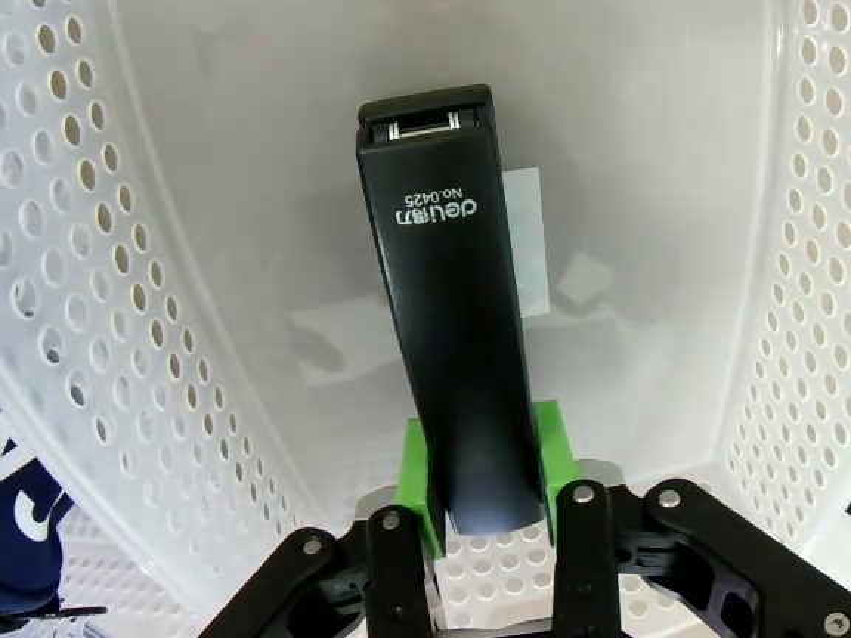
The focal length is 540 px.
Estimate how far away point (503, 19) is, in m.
0.121
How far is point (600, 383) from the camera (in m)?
0.192
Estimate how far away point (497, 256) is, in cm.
10.8
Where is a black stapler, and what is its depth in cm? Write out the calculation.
Location: (445, 313)
Edges: (395, 323), (518, 307)
Span in the image = sqrt((518 - 395)^2 + (323 - 307)^2) = 124 px
Actual span: about 2.6 cm
Distance from the camera = focal length * actual span / span in the image = 540 * 2.6 / 124 = 11.3 cm
